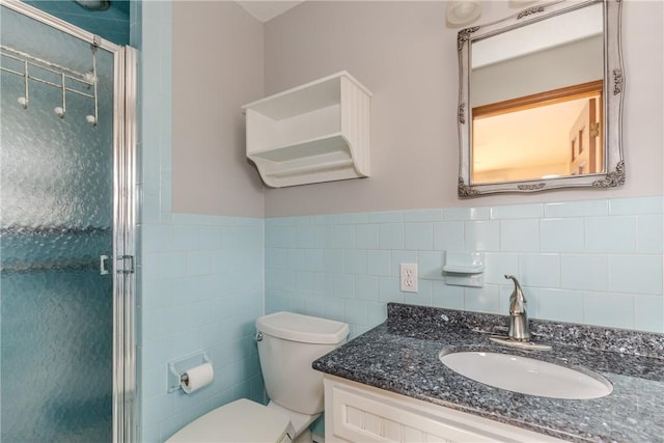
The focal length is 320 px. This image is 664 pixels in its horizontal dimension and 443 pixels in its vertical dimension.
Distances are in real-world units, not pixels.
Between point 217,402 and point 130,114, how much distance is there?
52.9 inches

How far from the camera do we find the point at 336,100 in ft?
4.99

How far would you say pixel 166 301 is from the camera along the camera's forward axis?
135cm

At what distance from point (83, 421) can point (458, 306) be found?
148 centimetres

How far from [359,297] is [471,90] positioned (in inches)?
37.9

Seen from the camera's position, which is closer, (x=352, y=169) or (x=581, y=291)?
(x=581, y=291)

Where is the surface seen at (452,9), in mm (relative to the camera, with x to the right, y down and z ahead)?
(459, -803, 1225)

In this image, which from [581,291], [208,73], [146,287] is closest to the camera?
[581,291]

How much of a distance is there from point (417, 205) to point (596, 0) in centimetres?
86

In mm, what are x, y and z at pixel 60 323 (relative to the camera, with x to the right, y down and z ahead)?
(-987, 370, 1175)

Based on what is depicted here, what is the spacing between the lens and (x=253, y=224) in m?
1.77

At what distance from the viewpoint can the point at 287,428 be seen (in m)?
1.24

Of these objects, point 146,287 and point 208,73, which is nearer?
point 146,287

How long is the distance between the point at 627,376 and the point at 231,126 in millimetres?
1772

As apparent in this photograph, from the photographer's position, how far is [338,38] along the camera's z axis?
5.20 feet

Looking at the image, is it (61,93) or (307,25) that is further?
(307,25)

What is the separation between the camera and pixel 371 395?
0.86 meters

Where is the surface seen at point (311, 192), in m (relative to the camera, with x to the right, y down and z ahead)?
(-0.10, -0.15, 1.64)

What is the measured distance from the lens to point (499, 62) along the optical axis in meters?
1.17

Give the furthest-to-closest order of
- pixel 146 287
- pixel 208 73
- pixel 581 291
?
pixel 208 73 → pixel 146 287 → pixel 581 291

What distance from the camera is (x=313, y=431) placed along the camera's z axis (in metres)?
1.55

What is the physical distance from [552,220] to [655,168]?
0.96ft

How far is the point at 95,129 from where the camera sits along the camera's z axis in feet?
4.19
